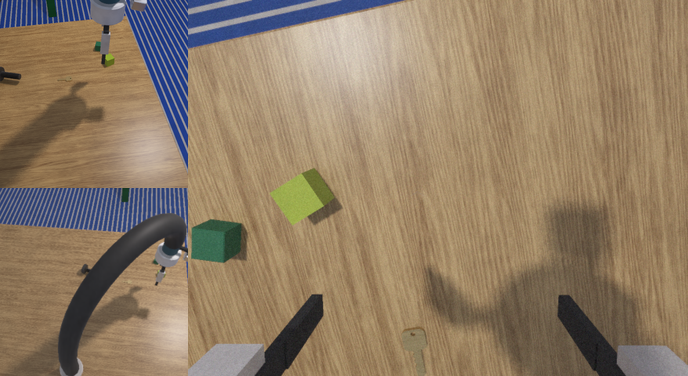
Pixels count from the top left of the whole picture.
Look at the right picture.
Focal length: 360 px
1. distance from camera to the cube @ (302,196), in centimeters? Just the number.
26
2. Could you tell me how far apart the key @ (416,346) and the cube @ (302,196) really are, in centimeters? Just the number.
16
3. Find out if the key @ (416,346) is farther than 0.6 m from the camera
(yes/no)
no
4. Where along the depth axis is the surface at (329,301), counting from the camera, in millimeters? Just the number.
307
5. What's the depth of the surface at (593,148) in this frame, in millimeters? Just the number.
283
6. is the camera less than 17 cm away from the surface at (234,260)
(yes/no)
no
